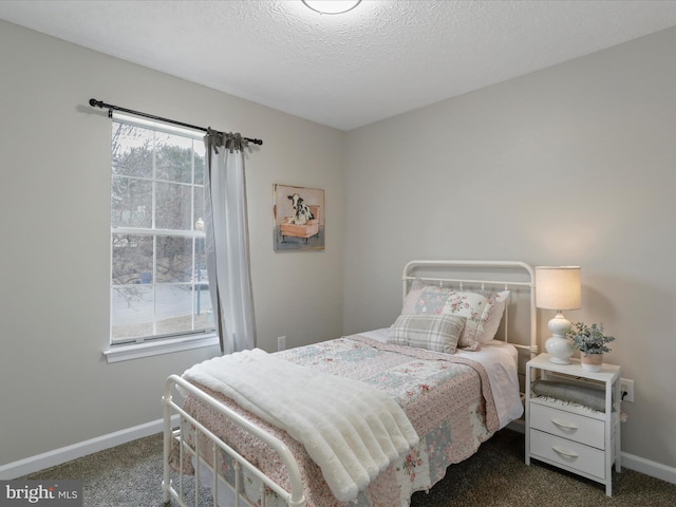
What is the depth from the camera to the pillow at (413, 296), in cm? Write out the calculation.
Edges: (418, 278), (406, 314)
True span parallel to the image plane ≈ 28.9 cm
Apparent span = sqrt((418 - 406)^2 + (314 - 278)^2) = 38 px
Focal length ≈ 380 px
Distance = focal length * true span / apparent span = 380 * 28.9 / 38 = 289.0 cm
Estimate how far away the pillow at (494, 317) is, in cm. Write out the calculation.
Edges: (501, 291), (488, 343)
True span parallel to the image plane ≈ 35.9 cm
Apparent span = sqrt((501 - 488)^2 + (343 - 291)^2) = 54 px
Distance = focal length * true span / apparent span = 380 * 35.9 / 54 = 252.6 cm
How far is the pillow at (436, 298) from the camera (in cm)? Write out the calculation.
Edges: (415, 311), (453, 290)
True span parallel to the image plane ≈ 30.5 cm
Apparent span = sqrt((453 - 415)^2 + (311 - 290)^2) = 43 px
Distance = focal length * true span / apparent span = 380 * 30.5 / 43 = 269.5 cm
